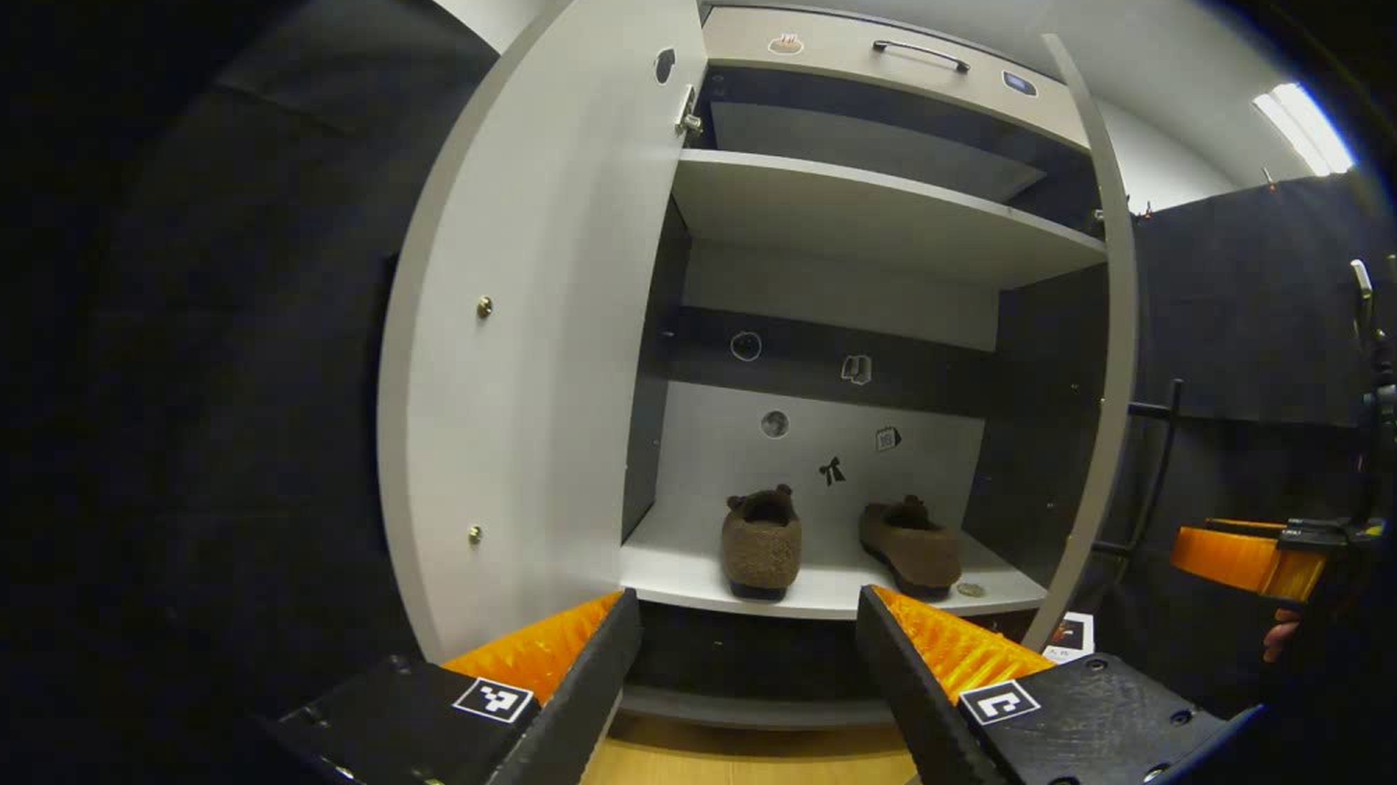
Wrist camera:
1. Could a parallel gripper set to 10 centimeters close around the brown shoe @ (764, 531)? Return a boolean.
true
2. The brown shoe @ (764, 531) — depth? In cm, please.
approx. 39.2 centimeters
